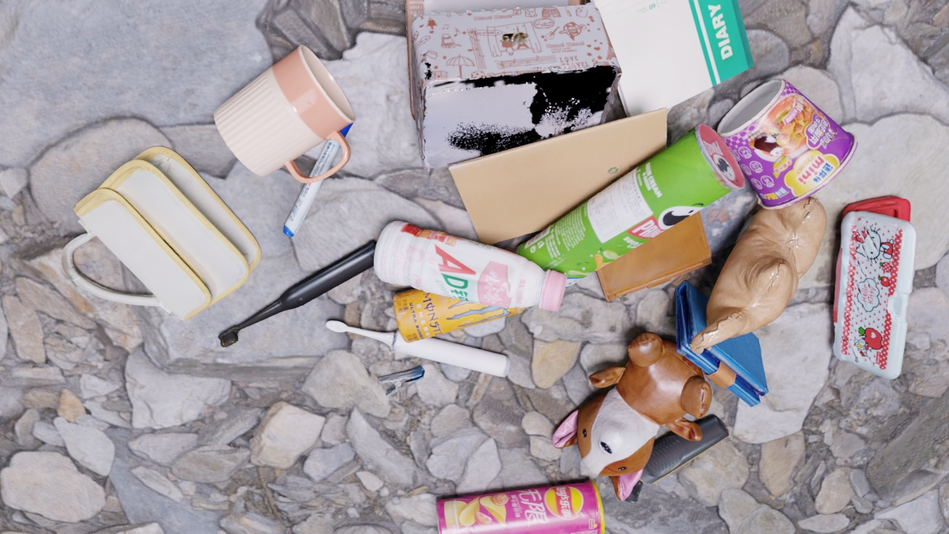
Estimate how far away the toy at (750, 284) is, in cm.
72.4
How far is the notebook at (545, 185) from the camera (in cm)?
69.1
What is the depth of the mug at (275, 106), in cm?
65.7
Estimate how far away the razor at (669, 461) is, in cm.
88.5
